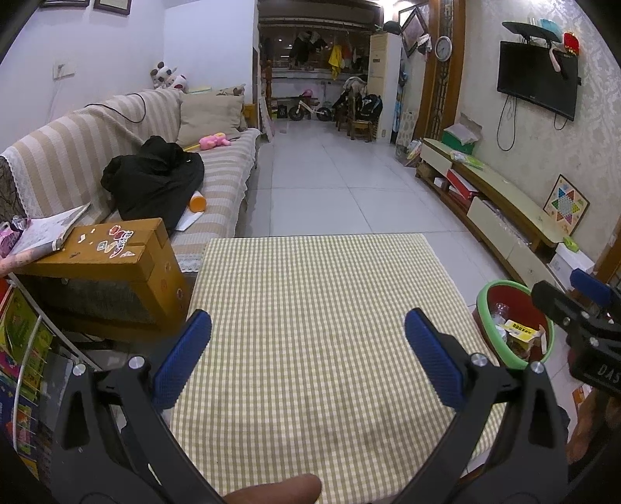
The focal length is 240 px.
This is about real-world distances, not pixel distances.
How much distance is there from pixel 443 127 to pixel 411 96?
2.882 ft

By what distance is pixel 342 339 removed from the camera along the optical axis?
0.36 metres

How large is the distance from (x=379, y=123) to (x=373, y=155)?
76.8 cm

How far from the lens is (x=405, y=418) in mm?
248

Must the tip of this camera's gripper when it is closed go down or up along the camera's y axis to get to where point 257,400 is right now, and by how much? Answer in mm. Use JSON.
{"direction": "down", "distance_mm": 180}

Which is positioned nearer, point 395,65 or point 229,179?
point 229,179

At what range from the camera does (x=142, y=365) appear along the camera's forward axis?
60 millimetres

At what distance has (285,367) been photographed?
0.31 meters

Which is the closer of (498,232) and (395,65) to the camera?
(498,232)

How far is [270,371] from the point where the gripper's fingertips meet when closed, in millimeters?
239

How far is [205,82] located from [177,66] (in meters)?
0.32

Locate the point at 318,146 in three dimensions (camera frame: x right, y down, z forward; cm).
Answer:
(11.6, -113.5, 264.3)

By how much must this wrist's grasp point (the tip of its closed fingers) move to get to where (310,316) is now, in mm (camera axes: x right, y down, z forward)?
(3, 87, 260)

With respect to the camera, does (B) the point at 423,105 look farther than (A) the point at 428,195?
Yes

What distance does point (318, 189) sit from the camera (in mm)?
1758

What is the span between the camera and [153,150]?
2.765 ft

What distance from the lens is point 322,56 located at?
3454mm

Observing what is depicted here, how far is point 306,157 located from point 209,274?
2075mm

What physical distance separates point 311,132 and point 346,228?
244.1 cm

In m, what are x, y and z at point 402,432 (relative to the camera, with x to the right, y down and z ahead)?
(0.128, 0.258, 0.232)

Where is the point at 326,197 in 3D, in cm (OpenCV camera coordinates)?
(12.5, -32.9, 166.6)

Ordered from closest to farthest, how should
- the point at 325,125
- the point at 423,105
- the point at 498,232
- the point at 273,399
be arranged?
the point at 273,399 < the point at 498,232 < the point at 423,105 < the point at 325,125

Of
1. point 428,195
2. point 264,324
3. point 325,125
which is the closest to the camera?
point 264,324

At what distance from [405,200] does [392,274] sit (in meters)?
1.41

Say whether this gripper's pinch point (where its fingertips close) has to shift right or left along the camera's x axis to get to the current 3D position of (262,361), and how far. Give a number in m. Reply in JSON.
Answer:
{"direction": "left", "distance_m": 0.068}

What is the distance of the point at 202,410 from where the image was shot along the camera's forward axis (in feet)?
0.80

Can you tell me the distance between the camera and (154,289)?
0.31 meters
